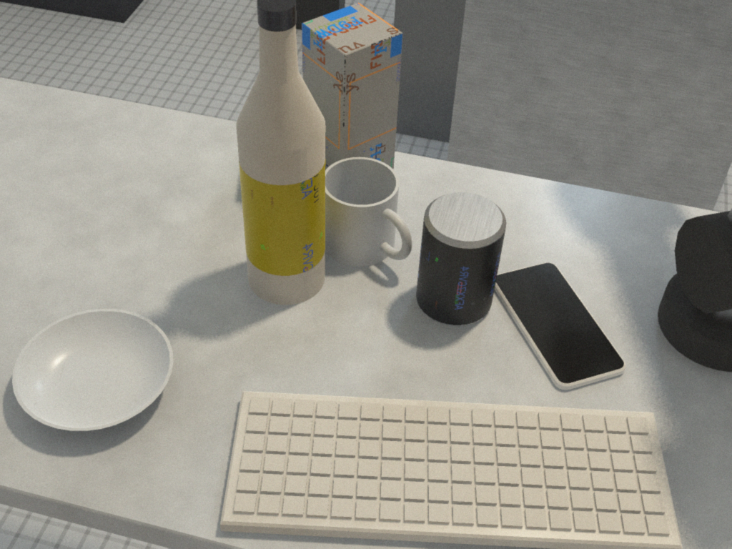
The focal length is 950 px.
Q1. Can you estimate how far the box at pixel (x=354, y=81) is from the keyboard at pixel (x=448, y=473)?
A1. They're about 37.3 cm apart.

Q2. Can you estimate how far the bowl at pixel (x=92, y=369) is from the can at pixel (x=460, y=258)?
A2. They're about 34.2 cm apart.

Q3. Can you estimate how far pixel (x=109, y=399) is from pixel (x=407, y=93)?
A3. They're about 187.0 cm apart.

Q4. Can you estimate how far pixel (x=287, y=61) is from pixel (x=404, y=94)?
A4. They're about 185.4 cm apart.

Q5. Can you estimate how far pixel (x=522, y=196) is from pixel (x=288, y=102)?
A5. They're about 36.3 cm apart.

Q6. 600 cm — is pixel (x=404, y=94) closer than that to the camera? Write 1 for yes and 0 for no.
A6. 1

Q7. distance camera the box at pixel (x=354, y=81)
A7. The depth is 89.6 cm.

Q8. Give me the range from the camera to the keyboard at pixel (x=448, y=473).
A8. Approximately 77.3 cm.

